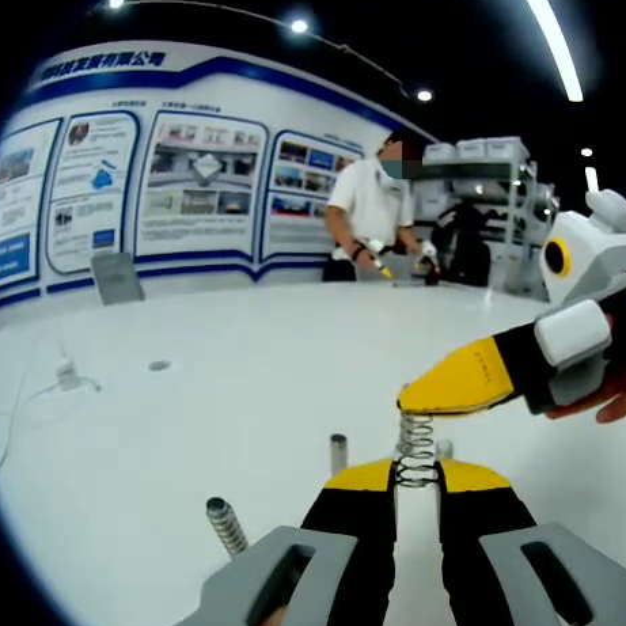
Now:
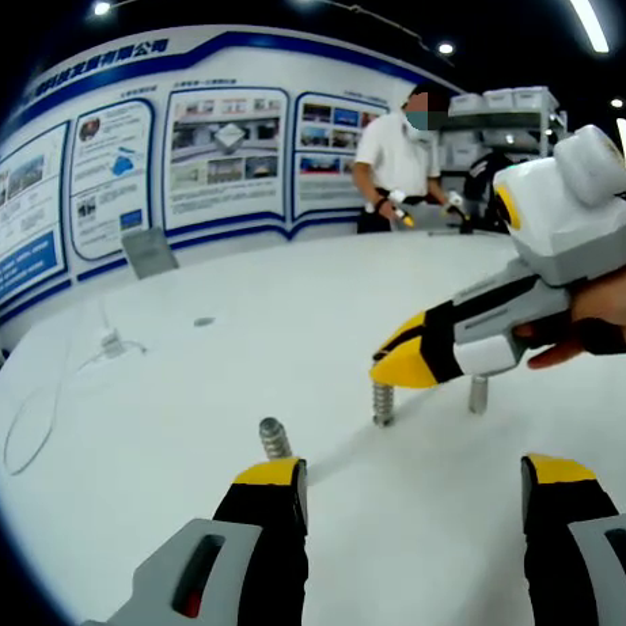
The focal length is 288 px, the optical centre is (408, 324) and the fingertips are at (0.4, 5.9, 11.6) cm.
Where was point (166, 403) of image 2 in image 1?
[118, 452]
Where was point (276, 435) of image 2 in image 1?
[224, 516]
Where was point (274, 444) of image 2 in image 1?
[224, 525]
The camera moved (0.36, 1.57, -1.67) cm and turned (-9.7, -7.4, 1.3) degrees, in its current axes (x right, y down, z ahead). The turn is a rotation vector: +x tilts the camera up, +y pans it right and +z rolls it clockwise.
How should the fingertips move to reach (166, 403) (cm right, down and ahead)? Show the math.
In image 1: (118, 452)
Lens distortion: too large to triangulate
Estimated depth ~ 20.7 cm
Right of the camera ~ -24.6 cm
Down from the camera ~ 8.0 cm
From the fingertips = (right, down, depth) - fingertips = (-24.6, 8.0, 20.7) - (0.4, 5.9, 11.6) = (-25.0, 2.1, 9.1) cm
Between the fingers? no
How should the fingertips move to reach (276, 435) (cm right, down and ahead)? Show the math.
In image 1: (224, 516)
Lens distortion: too large to triangulate
Estimated depth ~ 13.9 cm
Right of the camera ~ -7.3 cm
Down from the camera ~ 6.1 cm
From the fingertips = (right, down, depth) - fingertips = (-7.3, 6.1, 13.9) - (0.4, 5.9, 11.6) = (-7.7, 0.2, 2.3) cm
Between the fingers? no
